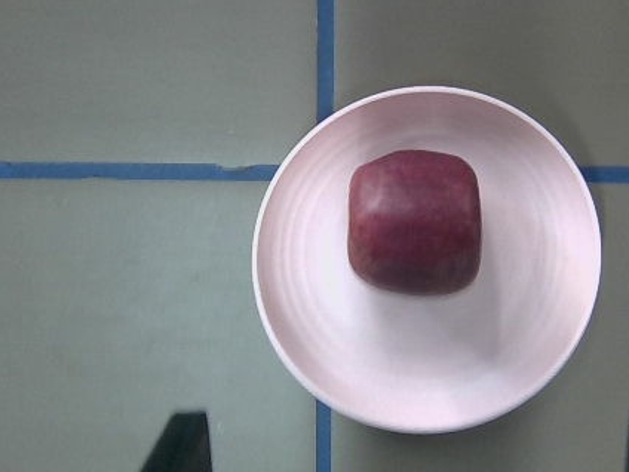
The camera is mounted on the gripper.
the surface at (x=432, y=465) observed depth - 45.0 centimeters
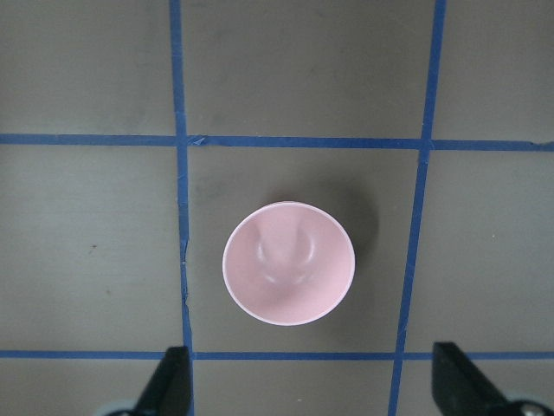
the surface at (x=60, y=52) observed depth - 36.1 centimeters
